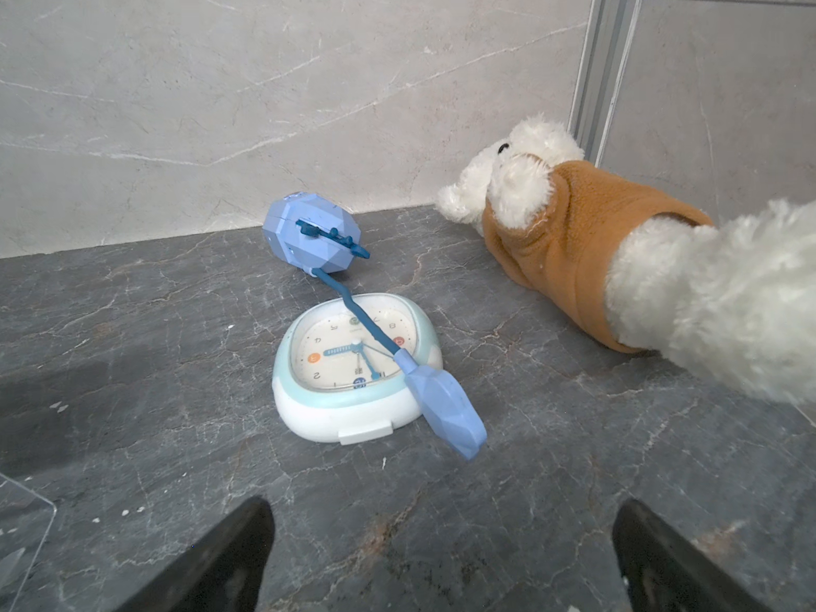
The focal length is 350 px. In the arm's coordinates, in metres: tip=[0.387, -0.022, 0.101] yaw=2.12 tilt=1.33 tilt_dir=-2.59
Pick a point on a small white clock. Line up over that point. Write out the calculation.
Small white clock: pixel (343, 395)
Spot straight below the gripper: (445, 607)
Offset right in the image ~ -0.055 m
Offset up in the image ~ 0.081 m
Image right, in the arm's axes = (cos(yaw), sin(yaw)) = (cos(2.12), sin(2.12)) = (-0.522, 0.853)
Image up, in the arm's axes = (-sin(yaw), cos(yaw)) = (-0.853, -0.522)
Move = offset right * image right + offset up * image up = -0.055 * (-0.522, 0.853) + 0.081 * (-0.853, -0.522) = (-0.040, -0.089) m
New position = tip + move = (0.387, -0.022) + (-0.040, -0.089) = (0.347, -0.111) m
Length of the move = sqrt((-0.040)**2 + (-0.089)**2) = 0.098 m
Lined up before moving (within 0.02 m)? 0.098 >= 0.02, so no
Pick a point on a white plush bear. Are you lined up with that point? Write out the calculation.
White plush bear: pixel (782, 301)
Spot straight below the gripper: (445, 607)
Offset right in the image ~ 0.111 m
Offset up in the image ~ 0.048 m
Image right, in the arm's axes = (cos(yaw), sin(yaw)) = (cos(2.12), sin(2.12)) = (-0.522, 0.853)
Image up, in the arm's axes = (-sin(yaw), cos(yaw)) = (-0.853, -0.522)
Move = offset right * image right + offset up * image up = 0.111 * (-0.522, 0.853) + 0.048 * (-0.853, -0.522) = (-0.099, 0.070) m
New position = tip + move = (0.387, -0.022) + (-0.099, 0.070) = (0.288, 0.048) m
Length of the move = sqrt((-0.099)**2 + 0.070**2) = 0.121 m
Lined up (within 0.02 m)? 0.121 >= 0.02, so no
